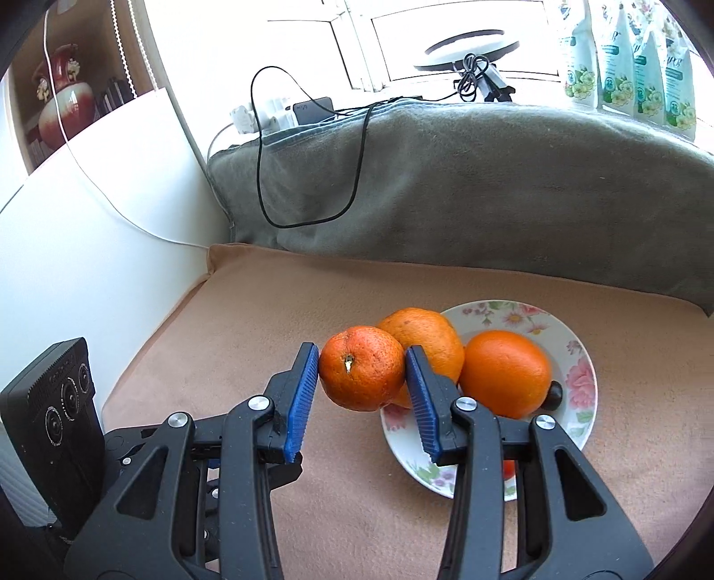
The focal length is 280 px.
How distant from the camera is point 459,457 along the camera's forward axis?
2.46 inches

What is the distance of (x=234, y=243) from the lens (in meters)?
0.47

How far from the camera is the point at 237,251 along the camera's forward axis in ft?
1.55

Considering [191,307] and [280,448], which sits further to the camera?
[191,307]

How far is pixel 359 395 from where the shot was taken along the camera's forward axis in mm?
107

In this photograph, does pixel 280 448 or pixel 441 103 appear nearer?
pixel 280 448

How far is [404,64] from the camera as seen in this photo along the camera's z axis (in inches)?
30.35

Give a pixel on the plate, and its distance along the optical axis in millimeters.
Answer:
[576, 357], 168 millimeters

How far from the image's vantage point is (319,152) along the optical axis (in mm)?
280

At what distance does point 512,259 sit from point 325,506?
0.966 feet

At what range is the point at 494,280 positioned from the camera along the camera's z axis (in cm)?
27.6

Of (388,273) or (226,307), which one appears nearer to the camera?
(388,273)

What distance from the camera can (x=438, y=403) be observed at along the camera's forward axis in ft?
0.26

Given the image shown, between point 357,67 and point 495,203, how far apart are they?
3.005ft

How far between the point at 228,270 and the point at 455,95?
46.6cm

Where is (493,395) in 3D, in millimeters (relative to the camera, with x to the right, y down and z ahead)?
(91, 77, 157)

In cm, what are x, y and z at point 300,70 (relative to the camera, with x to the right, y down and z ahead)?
(-17.2, -62.2, 61.7)

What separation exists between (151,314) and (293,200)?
0.34 meters
